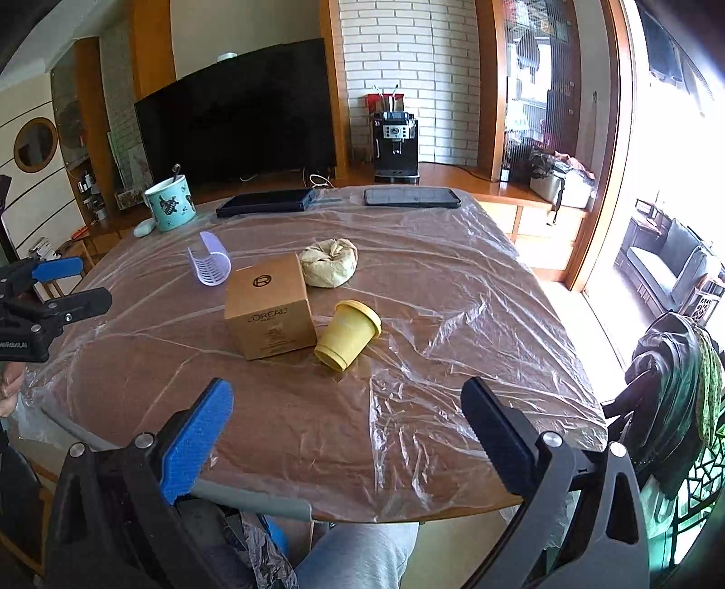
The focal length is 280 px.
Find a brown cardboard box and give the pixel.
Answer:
(270, 313)

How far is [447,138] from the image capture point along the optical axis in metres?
1.478

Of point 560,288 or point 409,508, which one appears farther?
point 560,288

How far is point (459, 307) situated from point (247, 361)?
7.01 inches

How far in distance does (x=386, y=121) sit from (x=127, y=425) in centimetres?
141.9

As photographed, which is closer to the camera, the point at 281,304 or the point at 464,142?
the point at 281,304

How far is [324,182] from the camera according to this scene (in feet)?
4.344

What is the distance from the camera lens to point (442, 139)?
148.8 cm

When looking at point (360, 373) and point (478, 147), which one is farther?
point (478, 147)

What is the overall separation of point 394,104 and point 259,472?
65.13 inches

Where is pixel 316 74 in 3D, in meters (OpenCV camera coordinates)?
(-0.156, -1.106, 1.002)

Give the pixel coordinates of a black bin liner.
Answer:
(254, 544)

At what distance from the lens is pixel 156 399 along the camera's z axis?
17.4 centimetres

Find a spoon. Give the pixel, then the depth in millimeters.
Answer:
[176, 170], 358 millimeters

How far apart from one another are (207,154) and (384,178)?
3.409 ft

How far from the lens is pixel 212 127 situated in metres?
1.202

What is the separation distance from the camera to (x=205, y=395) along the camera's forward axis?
0.091 metres

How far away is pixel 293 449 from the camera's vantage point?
0.149 metres

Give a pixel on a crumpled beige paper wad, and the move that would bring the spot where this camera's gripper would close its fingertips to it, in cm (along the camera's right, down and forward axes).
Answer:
(330, 262), offset (-1.8, -7.5, 12.1)

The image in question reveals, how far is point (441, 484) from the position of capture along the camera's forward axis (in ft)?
0.417

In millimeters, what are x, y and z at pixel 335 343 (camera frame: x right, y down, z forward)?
(-8, 25, 177)
